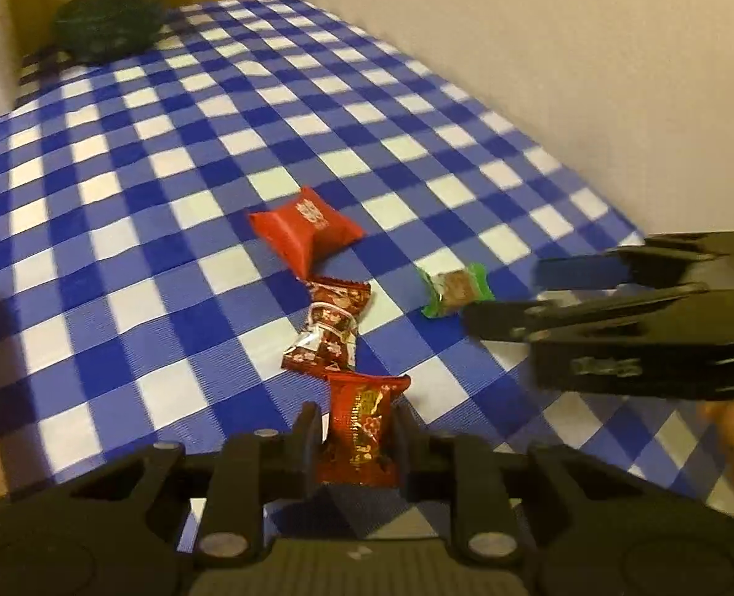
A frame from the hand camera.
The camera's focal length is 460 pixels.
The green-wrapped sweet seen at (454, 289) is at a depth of 238 mm.
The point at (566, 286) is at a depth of 233 mm.
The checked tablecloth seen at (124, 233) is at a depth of 244 mm.
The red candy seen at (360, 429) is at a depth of 145 mm.
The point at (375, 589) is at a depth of 52 mm.
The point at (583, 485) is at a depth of 79 mm.
